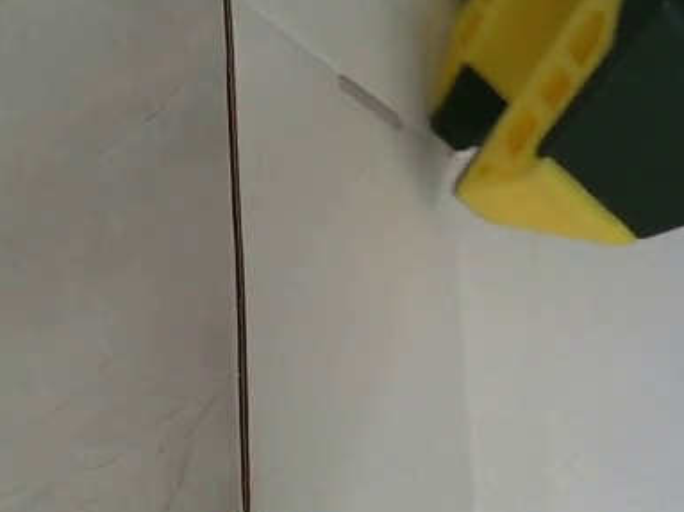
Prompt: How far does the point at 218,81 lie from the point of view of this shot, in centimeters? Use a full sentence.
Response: The camera is separated from the point at 218,81 by 23 centimeters.

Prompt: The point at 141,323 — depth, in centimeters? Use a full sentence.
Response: From the lens, the point at 141,323 is about 22 centimeters away.

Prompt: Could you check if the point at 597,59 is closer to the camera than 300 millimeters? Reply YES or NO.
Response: YES

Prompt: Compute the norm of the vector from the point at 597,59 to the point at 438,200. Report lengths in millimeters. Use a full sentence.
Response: The actual distance between the point at 597,59 and the point at 438,200 is close to 81 millimeters.

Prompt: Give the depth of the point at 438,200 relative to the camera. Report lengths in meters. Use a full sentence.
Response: Relative to the camera, the point at 438,200 sits at a depth of 0.22 meters.

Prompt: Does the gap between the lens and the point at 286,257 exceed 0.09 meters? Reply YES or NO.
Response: YES

